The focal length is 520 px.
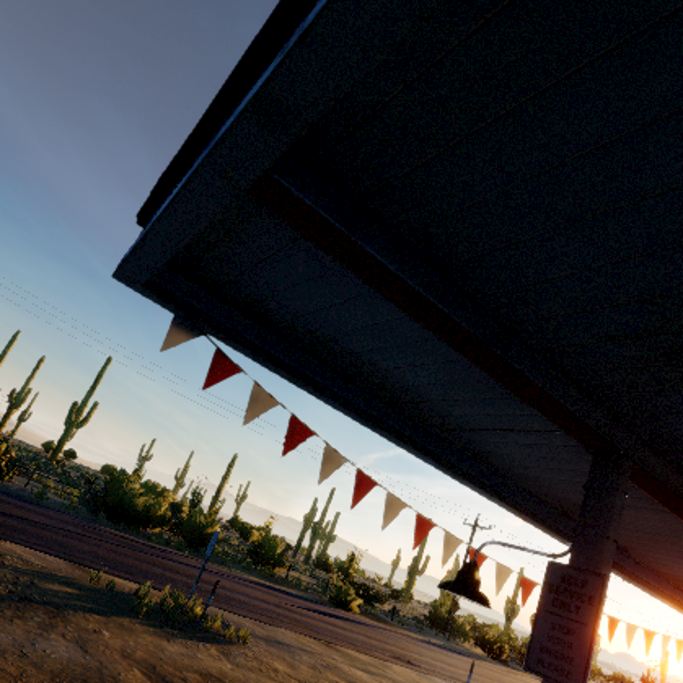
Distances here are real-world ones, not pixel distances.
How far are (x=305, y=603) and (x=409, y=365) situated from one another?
19430 millimetres

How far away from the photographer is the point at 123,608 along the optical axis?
9.44m

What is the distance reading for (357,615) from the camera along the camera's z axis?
25.9m

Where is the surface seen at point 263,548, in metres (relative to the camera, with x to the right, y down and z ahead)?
(-4.18, 10.98, 26.86)

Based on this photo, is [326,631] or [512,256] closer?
[512,256]

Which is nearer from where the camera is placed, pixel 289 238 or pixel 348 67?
pixel 348 67

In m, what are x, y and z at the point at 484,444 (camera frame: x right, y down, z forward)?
(1.60, 1.16, 5.88)

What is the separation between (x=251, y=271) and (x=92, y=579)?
8.97 m

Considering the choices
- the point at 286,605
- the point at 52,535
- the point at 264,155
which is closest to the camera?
the point at 264,155

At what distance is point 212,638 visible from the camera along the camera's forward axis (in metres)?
9.88

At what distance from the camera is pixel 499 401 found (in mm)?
4662

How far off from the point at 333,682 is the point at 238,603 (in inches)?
183

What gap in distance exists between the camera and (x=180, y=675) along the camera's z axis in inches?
287

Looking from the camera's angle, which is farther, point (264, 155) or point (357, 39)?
point (264, 155)

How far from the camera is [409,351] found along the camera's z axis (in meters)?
4.41

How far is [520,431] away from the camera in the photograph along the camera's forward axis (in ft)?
16.6

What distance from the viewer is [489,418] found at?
16.8 ft

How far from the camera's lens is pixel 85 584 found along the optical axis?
32.4 feet

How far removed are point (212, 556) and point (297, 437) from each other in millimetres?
22107

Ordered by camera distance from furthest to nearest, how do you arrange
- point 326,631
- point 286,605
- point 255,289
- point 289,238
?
point 286,605 > point 326,631 > point 255,289 > point 289,238

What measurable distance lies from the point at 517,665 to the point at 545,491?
3641 cm

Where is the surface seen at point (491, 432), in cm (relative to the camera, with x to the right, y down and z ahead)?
(155, 96, 546)

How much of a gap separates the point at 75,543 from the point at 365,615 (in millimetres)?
19418
